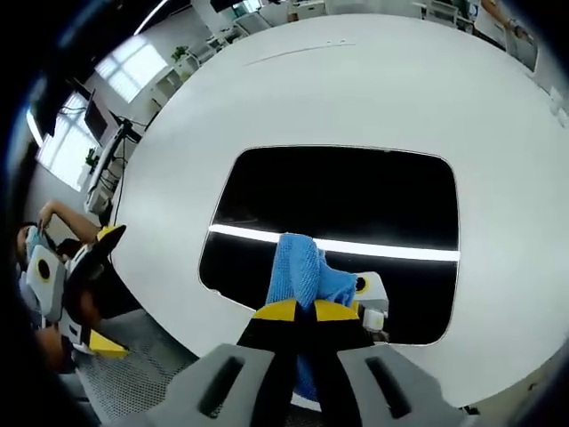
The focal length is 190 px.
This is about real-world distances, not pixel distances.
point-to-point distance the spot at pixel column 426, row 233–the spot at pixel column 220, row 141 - 10.1 inches
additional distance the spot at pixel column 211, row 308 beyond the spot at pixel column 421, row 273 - 1.7 inches
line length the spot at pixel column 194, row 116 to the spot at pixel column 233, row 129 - 6.2 inches
